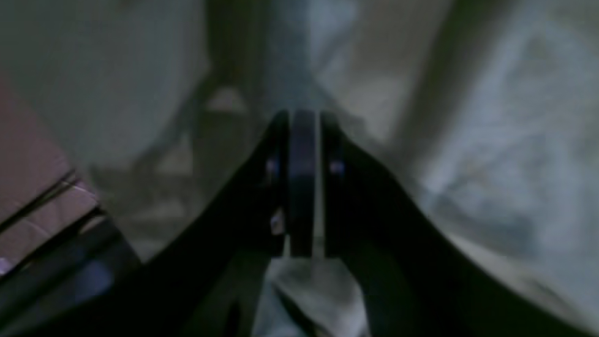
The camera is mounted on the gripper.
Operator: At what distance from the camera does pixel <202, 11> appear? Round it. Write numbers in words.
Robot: Fifteen centimetres
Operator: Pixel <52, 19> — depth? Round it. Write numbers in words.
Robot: Sixteen centimetres
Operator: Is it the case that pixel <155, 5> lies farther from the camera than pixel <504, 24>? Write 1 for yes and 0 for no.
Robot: 1
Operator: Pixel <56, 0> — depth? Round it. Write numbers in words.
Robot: Sixteen centimetres
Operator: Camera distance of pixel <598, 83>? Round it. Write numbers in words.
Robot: Twelve centimetres
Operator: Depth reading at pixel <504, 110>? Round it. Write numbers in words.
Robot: Thirteen centimetres
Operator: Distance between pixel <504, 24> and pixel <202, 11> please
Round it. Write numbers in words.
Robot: Twelve centimetres
